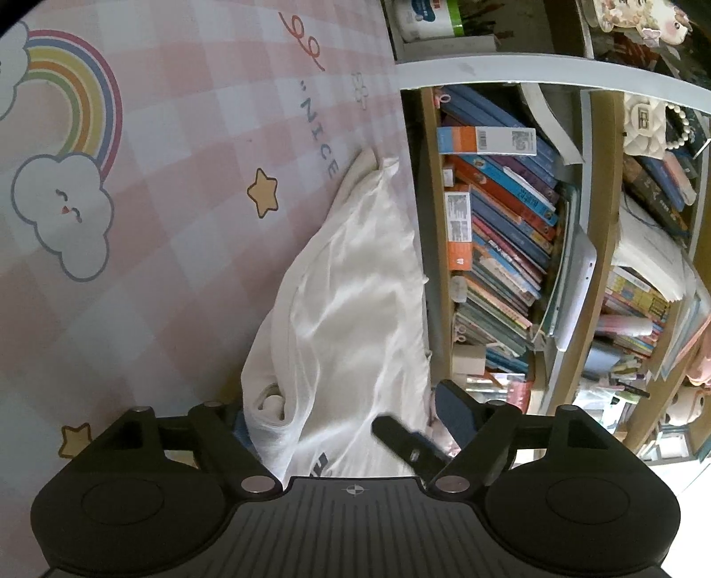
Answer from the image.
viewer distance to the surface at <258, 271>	0.159 meters
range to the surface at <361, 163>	0.267 meters
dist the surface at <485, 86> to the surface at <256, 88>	0.446 meters
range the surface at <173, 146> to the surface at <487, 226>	0.538 meters
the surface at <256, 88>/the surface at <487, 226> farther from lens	The surface at <487, 226>
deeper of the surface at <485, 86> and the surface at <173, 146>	The surface at <485, 86>
